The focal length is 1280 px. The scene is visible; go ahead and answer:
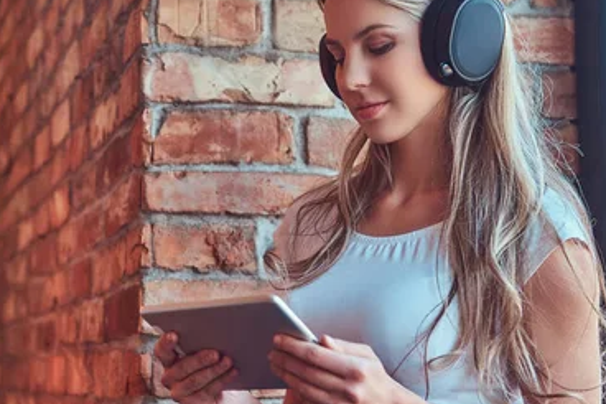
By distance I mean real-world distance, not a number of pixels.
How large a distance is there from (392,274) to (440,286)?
5 centimetres

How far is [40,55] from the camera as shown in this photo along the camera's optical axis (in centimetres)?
278

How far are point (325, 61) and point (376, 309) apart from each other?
1.09ft

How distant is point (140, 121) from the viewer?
1.75 metres

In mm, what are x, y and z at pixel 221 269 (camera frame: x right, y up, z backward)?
(-111, -92, -1738)

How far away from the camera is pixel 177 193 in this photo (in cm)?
174

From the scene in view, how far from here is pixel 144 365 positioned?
5.69 ft

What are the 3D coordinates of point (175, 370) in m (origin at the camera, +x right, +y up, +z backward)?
(-0.13, -0.17, -1.29)

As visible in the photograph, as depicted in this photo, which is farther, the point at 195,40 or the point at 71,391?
the point at 71,391

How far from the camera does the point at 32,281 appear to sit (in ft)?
9.21

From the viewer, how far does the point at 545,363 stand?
1196 millimetres

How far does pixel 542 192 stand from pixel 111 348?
888 millimetres

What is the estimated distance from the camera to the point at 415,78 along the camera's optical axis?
130 cm

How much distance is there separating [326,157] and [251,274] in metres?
0.20

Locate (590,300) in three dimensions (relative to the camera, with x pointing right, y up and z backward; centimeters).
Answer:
(27, -9, -120)

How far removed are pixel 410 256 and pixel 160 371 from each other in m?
0.56

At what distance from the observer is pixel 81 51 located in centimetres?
225

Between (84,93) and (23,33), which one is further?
(23,33)

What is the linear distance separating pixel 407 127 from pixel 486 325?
221mm

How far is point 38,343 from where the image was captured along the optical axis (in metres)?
2.70

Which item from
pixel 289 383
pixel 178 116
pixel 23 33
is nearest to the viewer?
pixel 289 383

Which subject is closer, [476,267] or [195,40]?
[476,267]

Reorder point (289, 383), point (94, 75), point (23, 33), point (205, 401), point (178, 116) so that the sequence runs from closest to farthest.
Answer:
point (289, 383) < point (205, 401) < point (178, 116) < point (94, 75) < point (23, 33)
